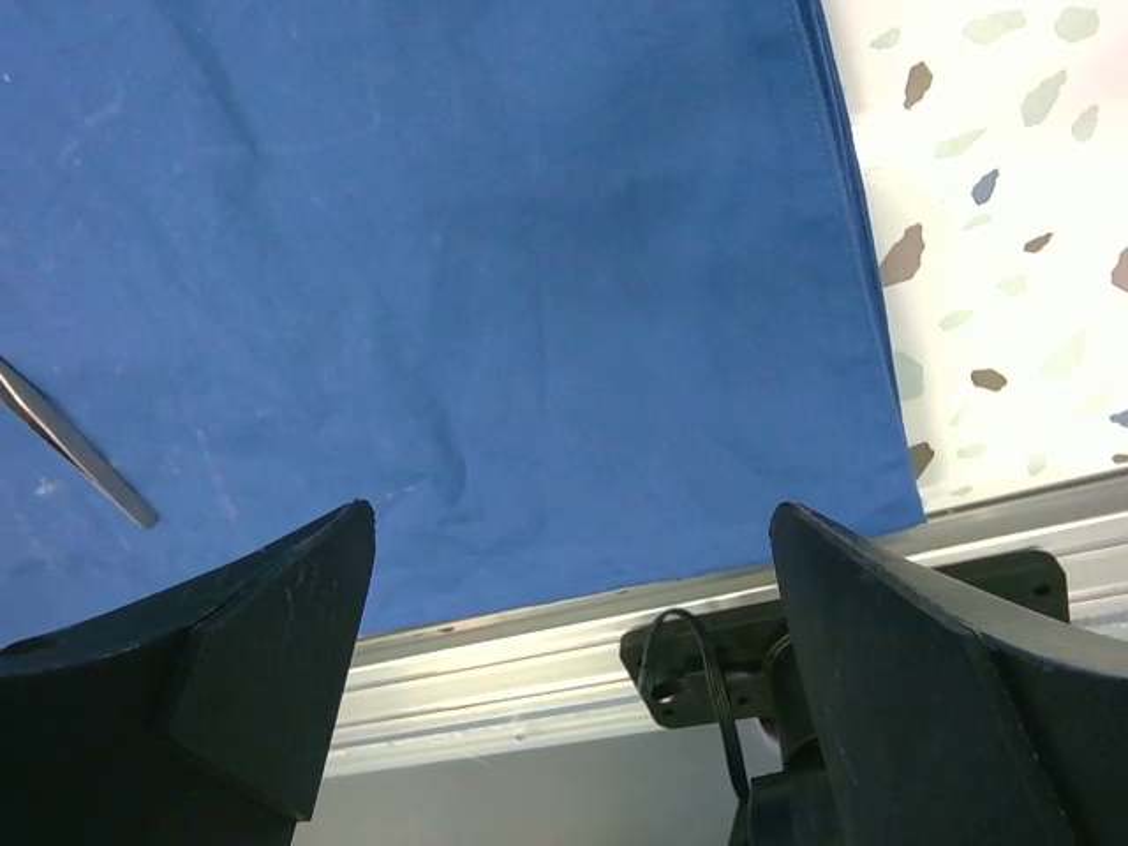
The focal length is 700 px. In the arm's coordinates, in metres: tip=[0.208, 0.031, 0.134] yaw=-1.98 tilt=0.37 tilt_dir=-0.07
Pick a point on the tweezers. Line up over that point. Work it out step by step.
Tweezers: at (22, 397)
Where the gripper would land: (617, 318)
Offset right in the image ≈ -0.255 m
Offset up in the image ≈ -0.043 m
Image right, in the arm's axes = (cos(yaw), sin(yaw)) = (cos(-1.98), sin(-1.98)) = (-0.398, -0.917)
Image up, in the arm's axes = (-sin(yaw), cos(yaw)) = (0.917, -0.398)
Move = offset right × image right + offset up × image up = -0.255 × (-0.398, -0.917) + (-0.043) × (0.917, -0.398) = (0.062, 0.251) m
New position = tip + move = (0.208, 0.031) + (0.062, 0.251) = (0.270, 0.282) m
Distance to move = √(0.062² + 0.251²) = 0.259 m
Lined up before moving (within 0.02 m)? 0.259 ≥ 0.02, so no
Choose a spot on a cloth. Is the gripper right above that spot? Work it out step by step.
Cloth: at (506, 272)
Where the gripper would land: (617, 318)
Offset right in the image ≈ -0.041 m
Offset up in the image ≈ 0.016 m
Image right, in the arm's axes = (cos(yaw), sin(yaw)) = (cos(-1.98), sin(-1.98)) = (-0.398, -0.917)
Image up, in the arm's axes = (-sin(yaw), cos(yaw)) = (0.917, -0.398)
Move = offset right × image right + offset up × image up = -0.041 × (-0.398, -0.917) + 0.016 × (0.917, -0.398) = (0.031, 0.031) m
New position = tip + move = (0.208, 0.031) + (0.031, 0.031) = (0.239, 0.062) m
Distance to move = √(0.031² + 0.031²) = 0.044 m
Lined up (within 0.02 m)? 0.044 ≥ 0.02, so no
